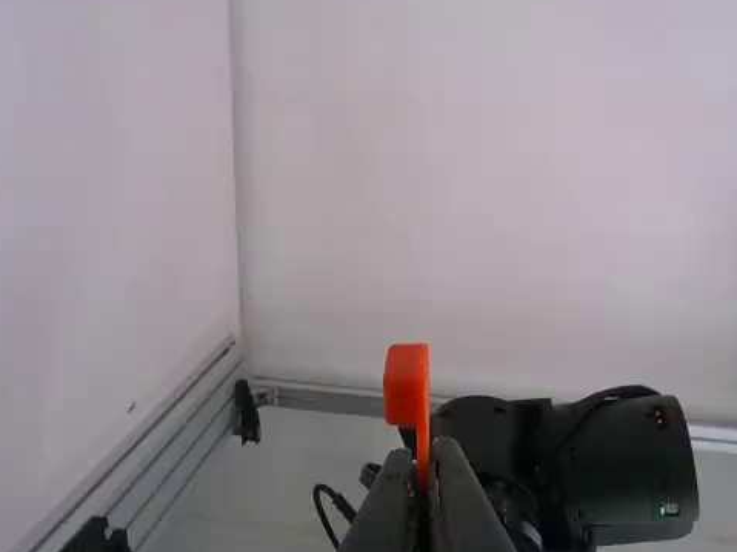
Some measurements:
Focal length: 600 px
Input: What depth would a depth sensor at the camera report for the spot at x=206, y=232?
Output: 88.6 cm
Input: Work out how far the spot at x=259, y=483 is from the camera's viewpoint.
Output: 87.8 cm
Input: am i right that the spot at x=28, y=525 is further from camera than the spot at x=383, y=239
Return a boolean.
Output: False
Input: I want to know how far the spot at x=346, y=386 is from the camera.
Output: 104.3 cm
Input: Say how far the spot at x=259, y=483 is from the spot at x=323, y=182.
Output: 45.6 cm
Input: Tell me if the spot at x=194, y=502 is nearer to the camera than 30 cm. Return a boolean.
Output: False
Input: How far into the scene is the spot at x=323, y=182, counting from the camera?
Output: 94.8 cm
